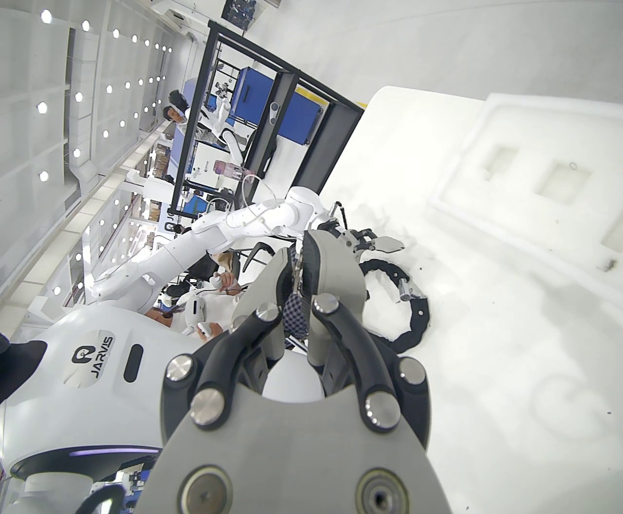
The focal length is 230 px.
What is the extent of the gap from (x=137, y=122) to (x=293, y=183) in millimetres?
6421

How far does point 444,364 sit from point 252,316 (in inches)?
16.94

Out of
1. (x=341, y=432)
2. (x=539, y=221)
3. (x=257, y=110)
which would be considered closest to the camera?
(x=341, y=432)

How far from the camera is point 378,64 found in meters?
1.722

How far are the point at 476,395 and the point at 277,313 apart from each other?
0.419 metres

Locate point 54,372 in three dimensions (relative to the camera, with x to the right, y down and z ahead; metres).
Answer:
(-0.380, 0.195, 0.324)

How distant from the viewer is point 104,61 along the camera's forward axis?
401.5cm

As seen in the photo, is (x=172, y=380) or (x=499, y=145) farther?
(x=499, y=145)

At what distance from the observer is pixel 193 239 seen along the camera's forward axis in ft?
1.974

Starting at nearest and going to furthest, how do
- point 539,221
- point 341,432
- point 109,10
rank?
1. point 341,432
2. point 539,221
3. point 109,10

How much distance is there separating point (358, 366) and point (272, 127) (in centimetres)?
118.8

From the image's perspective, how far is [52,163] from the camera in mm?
3791

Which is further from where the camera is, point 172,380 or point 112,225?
point 112,225

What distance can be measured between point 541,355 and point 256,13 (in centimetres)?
666.4

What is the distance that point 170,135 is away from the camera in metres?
5.974

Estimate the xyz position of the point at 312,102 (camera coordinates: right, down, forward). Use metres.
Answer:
(0.113, -1.503, 2.386)

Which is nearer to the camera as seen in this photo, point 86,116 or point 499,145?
point 499,145

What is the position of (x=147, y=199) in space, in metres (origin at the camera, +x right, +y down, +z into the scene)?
(-3.819, -1.144, 5.639)

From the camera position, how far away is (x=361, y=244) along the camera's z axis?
1.428 feet

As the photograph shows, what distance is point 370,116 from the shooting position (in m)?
0.691

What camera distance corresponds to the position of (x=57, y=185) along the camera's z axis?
4.059 m

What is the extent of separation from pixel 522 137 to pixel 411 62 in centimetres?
157.0

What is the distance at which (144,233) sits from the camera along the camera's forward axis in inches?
220.41
